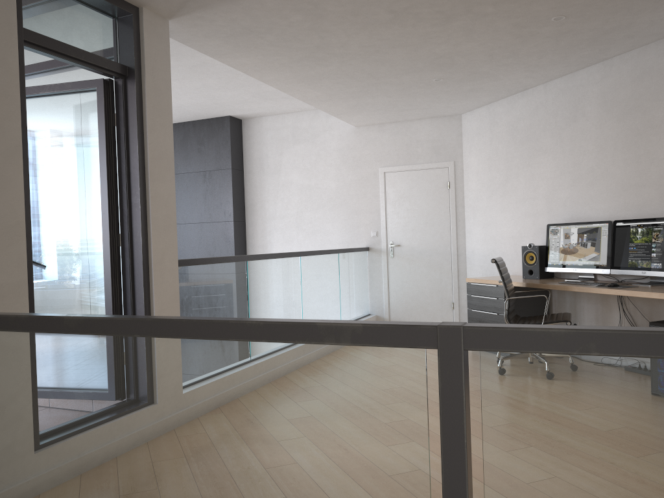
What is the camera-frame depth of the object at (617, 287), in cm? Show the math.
Edges: (595, 286), (639, 286)
Actual size across the line of sight ≈ 34.6 cm
Apparent size = 639 - 595 = 44 px
Focal length ≈ 580 px
Distance from the camera = focal length * actual size / apparent size = 580 * 34.6 / 44 = 456.1 cm
